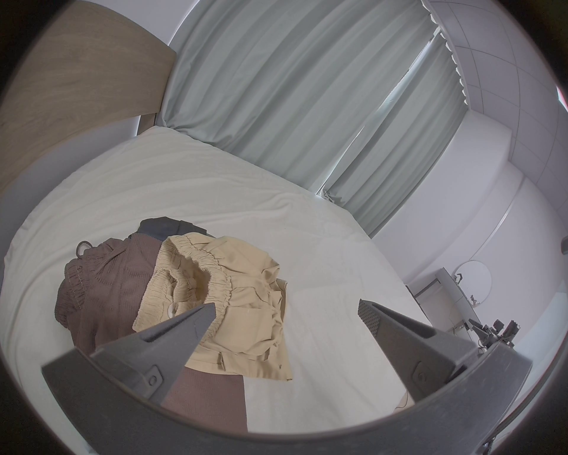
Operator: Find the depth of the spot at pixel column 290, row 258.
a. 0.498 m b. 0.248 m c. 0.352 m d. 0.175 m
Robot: a.
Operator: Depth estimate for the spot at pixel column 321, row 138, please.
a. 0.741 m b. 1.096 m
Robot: b.
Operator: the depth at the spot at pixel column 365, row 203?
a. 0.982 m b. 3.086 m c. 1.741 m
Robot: c.
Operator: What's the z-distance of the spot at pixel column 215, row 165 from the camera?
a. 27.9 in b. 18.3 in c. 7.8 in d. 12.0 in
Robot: a.
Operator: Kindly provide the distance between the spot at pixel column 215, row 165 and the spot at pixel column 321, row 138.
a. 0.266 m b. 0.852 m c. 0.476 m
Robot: b.
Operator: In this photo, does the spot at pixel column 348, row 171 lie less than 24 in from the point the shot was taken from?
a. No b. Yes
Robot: a.
